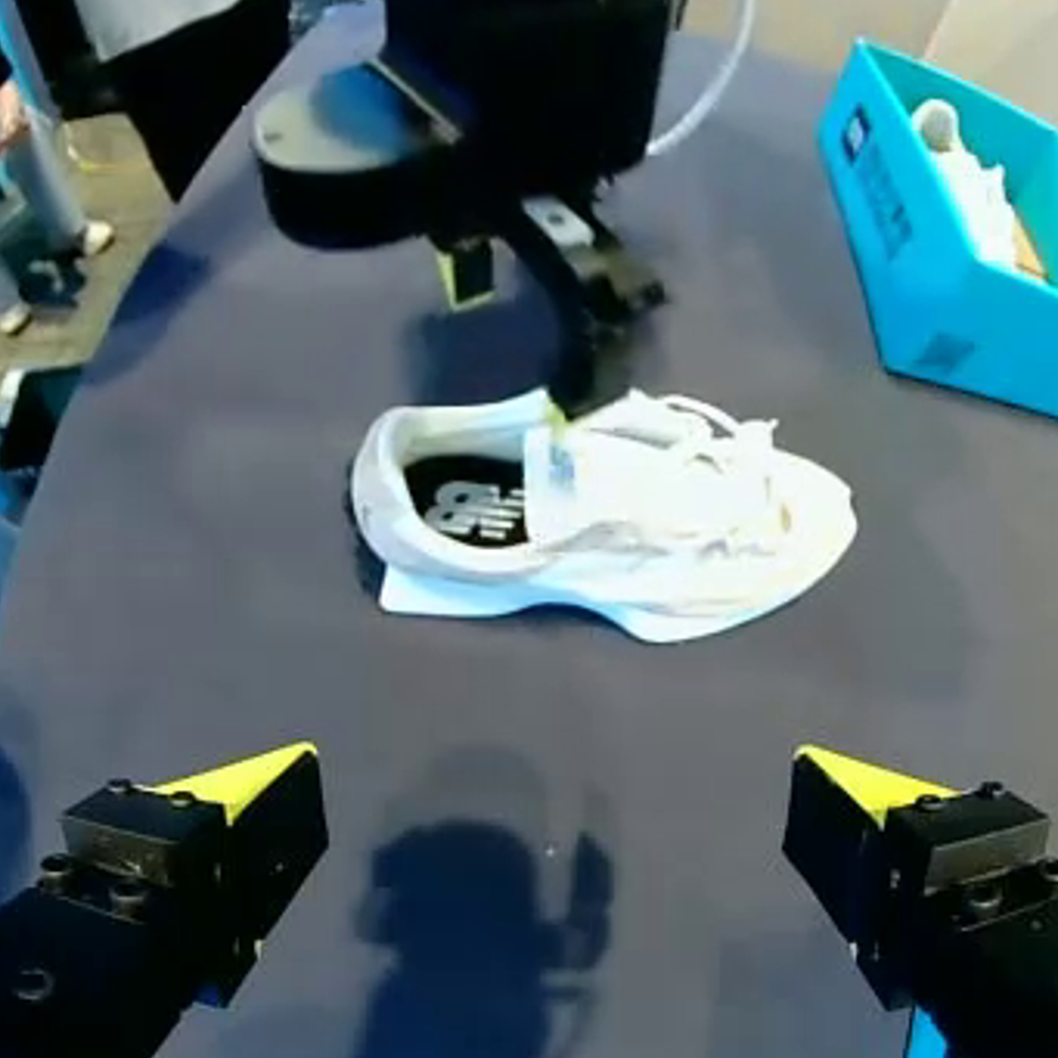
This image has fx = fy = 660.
What's the shoe @ (656, 516)'s width? Measure in inches.
Answer:
4.1
how far away is the insole from the camera in this shot
Measure in inches.
Answer:
13.9
i need the depth for the shoe @ (656, 516)
Measure in inches.
Answer:
11.8
